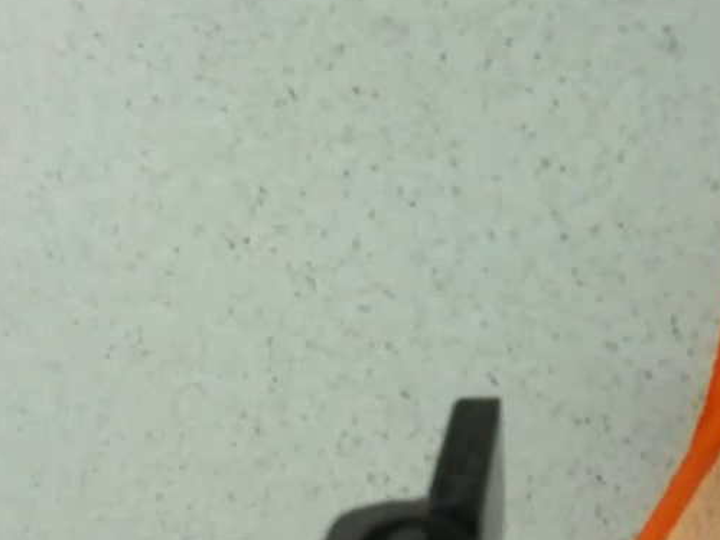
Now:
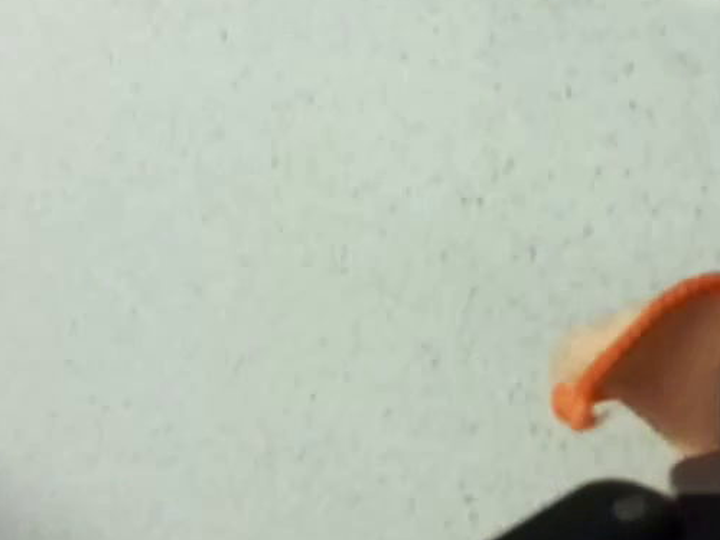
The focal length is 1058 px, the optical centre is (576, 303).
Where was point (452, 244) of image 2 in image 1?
[234, 294]
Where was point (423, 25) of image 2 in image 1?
[136, 63]
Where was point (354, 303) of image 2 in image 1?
[164, 384]
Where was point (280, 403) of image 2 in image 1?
[131, 509]
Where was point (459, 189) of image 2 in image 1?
[223, 233]
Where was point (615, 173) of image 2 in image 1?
[363, 171]
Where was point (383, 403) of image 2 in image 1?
[222, 484]
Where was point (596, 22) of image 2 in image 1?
[294, 8]
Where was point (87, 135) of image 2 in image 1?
out of view
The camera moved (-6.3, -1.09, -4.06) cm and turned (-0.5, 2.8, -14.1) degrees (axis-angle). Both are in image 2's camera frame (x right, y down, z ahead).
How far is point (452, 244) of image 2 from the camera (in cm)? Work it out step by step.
Same point in image 1: (234, 294)
Lens distortion: small
With the camera's turn undone = (234, 294) rotated by (0.5, -2.8, 14.1) degrees = (190, 194)
Parallax in x = 190 - 452 = -262 px
Pixels from centre = 190 - 576 = -386 px
Depth = (focal length × move right - pixels from centre × move ahead) / parallax = (1058 × (-6.3) - (-386) × (-4.06)) / (-262) = (-6665.4 - 1567.16) / (-262) = -8232.56 / (-262) = 31.4 cm
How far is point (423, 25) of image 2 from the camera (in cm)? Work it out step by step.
Same point in image 1: (136, 63)
Lens distortion: small
With the camera's turn undone = (136, 63) rotated by (0.5, -2.8, 14.1) degrees = (149, -60)
Parallax in x = 149 - 423 = -274 px
Pixels from centre = 149 - 576 = -427 px
Depth = (focal length × move right - pixels from centre × move ahead) / parallax = (1058 × (-6.3) - (-427) × (-4.06)) / (-274) = (-6665.4 - 1733.62) / (-274) = -8399.02 / (-274) = 30.7 cm
